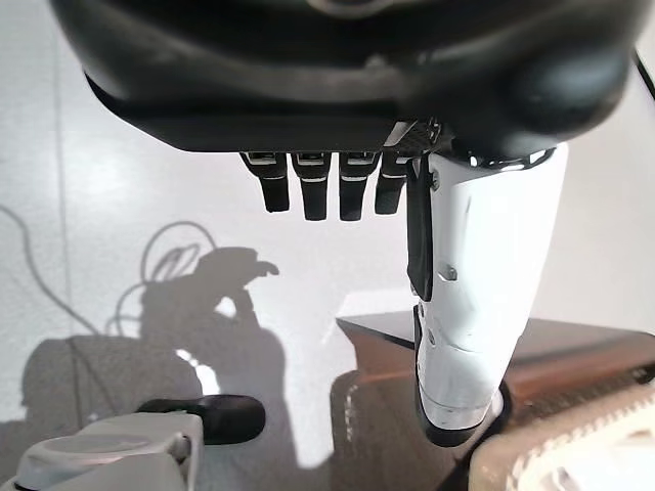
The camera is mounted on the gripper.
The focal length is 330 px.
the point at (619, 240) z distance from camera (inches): 42.7
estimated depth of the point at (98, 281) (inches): 19.9
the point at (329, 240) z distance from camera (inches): 26.2
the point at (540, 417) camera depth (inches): 11.3
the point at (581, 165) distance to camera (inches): 44.3
